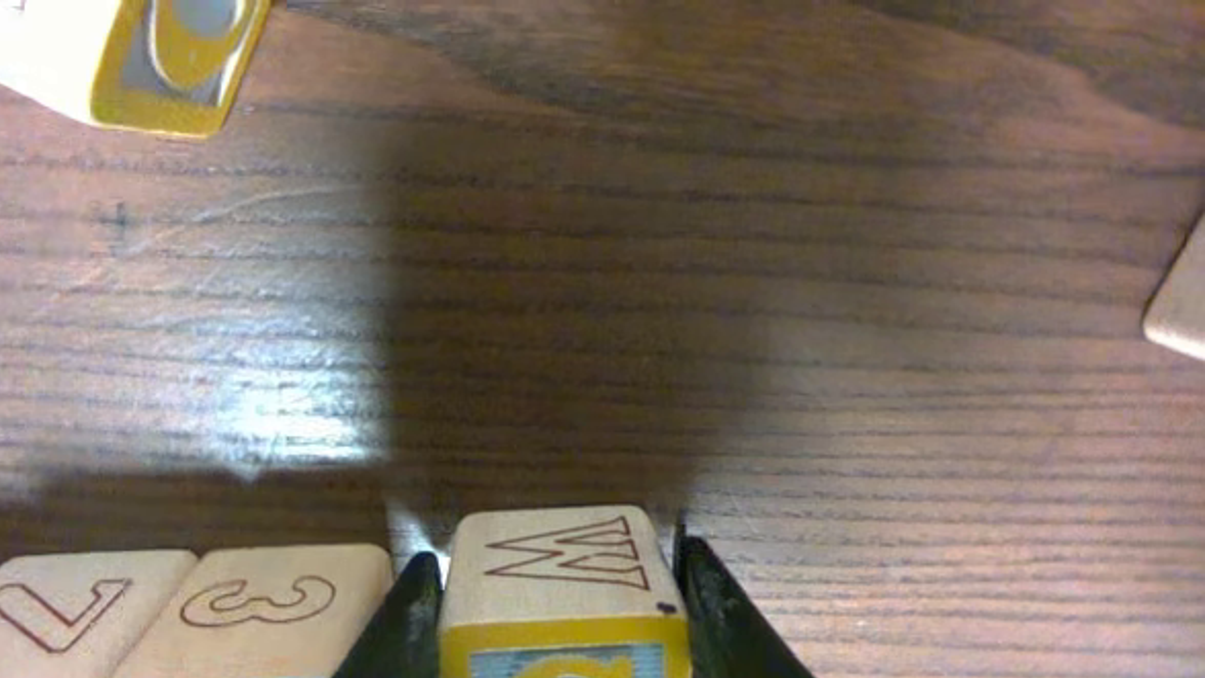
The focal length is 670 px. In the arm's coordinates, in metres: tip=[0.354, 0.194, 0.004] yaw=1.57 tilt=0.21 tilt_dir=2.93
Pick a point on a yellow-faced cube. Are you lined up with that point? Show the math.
Yellow-faced cube: at (564, 644)
Going straight down, the gripper lands at: (541, 609)
Error right in the picture ≈ 0.002 m
Error up in the picture ≈ 0.006 m (measured parallel to the ground, though from here the point appears below the landing spot)
Picture right, in the arm's axes = (cos(yaw), sin(yaw)) = (cos(1.57), sin(1.57)) = (0.001, 1.000)
Picture up, in the arm's axes = (-sin(yaw), cos(yaw)) = (-1.000, 0.001)
Move = error right × picture right + error up × picture up = 0.002 × (0.001, 1.000) + 0.006 × (-1.000, 0.001) = (-0.006, 0.002) m
Goal = tip + move = (0.354, 0.194) + (-0.006, 0.002) = (0.348, 0.196) m
Distance to move = √((-0.006)² + 0.002²) = 0.006 m
Lined up (within 0.02 m)? 0.006 < 0.02, so yes
